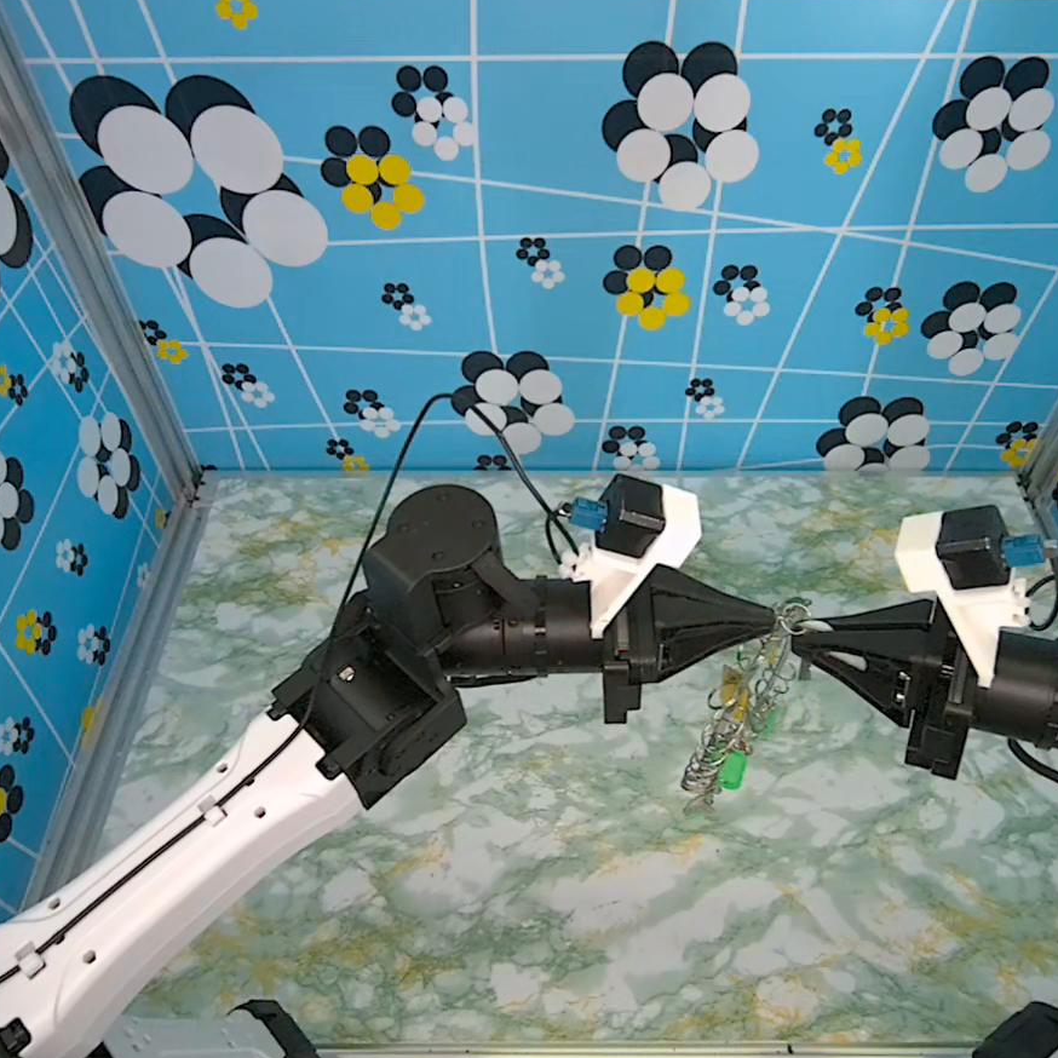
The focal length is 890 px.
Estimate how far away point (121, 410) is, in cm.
110.9
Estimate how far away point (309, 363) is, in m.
1.135
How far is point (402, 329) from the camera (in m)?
1.090
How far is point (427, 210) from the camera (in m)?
0.967
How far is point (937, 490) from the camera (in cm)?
120.7
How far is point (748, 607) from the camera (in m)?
0.513
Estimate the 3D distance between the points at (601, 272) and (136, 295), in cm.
54.3
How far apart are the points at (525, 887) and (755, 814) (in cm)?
24.8
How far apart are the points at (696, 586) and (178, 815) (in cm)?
29.8
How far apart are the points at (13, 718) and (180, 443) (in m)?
0.439
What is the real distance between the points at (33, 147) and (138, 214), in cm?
11.0
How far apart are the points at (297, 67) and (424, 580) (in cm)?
67.5
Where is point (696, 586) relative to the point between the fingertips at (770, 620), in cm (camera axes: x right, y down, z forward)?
-4.5, -2.0, -1.2
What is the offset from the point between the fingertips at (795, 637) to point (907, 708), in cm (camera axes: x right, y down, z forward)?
5.3, 3.7, -3.4
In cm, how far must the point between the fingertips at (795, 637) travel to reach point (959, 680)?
9.8
